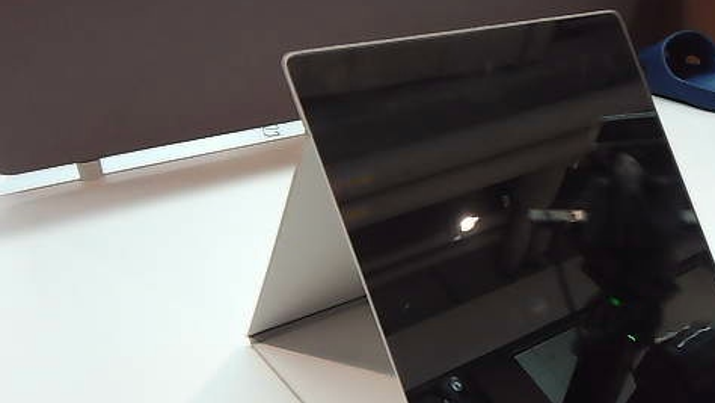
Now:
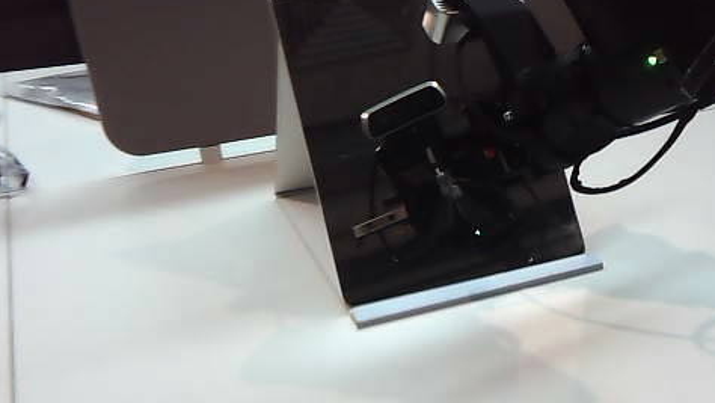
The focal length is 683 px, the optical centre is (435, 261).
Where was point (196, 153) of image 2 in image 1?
[74, 169]
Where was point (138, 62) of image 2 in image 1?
[1, 76]
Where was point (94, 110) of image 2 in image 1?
out of view
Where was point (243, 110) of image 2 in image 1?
[122, 123]
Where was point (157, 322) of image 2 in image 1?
[24, 351]
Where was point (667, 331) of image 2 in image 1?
hidden
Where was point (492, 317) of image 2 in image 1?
hidden
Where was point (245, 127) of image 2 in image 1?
[124, 140]
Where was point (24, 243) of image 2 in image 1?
out of view
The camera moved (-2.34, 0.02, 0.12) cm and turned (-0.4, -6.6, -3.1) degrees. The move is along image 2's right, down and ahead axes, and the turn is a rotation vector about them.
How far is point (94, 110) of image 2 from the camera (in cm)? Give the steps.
In image 1: out of view, so can't triangulate
Depth ≈ 88.0 cm
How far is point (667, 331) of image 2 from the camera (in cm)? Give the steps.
In image 1: hidden, so can't triangulate
Depth ≈ 42.4 cm
